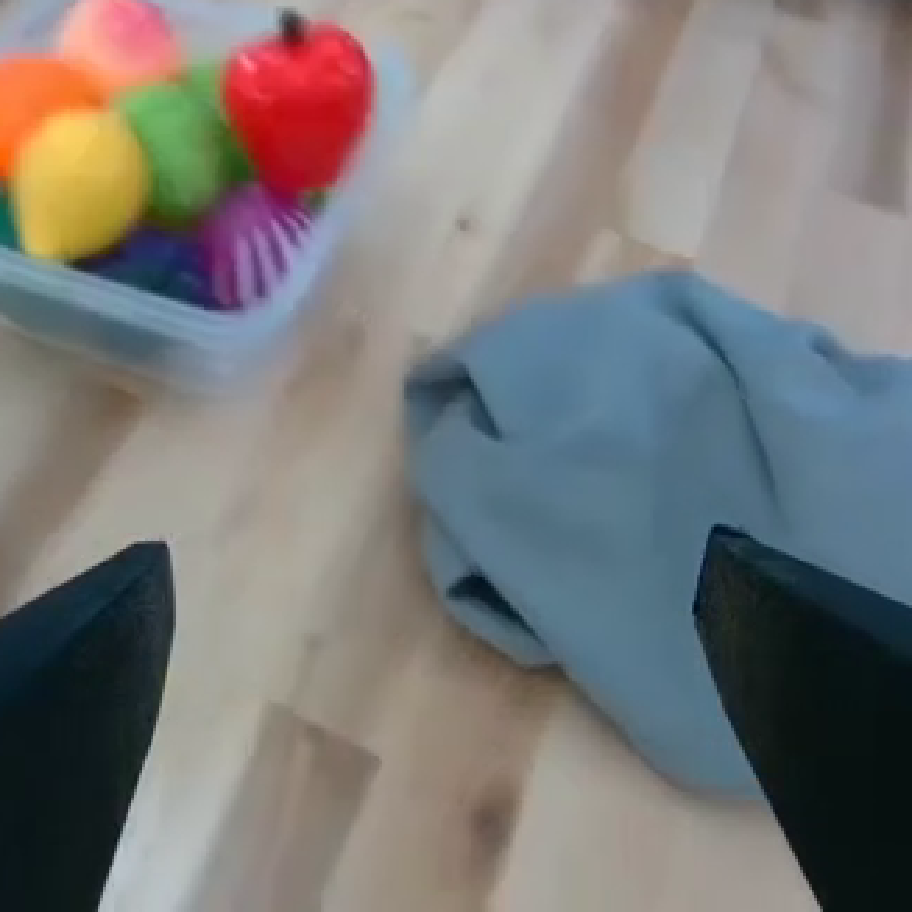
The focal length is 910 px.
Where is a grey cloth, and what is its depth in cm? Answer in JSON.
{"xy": [637, 414], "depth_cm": 29.4}
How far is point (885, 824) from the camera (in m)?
0.07
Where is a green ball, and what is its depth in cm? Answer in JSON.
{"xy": [174, 126], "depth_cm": 33.1}
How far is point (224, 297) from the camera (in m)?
0.32
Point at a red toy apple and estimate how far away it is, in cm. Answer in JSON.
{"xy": [297, 87], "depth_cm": 31.1}
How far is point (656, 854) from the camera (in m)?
0.26
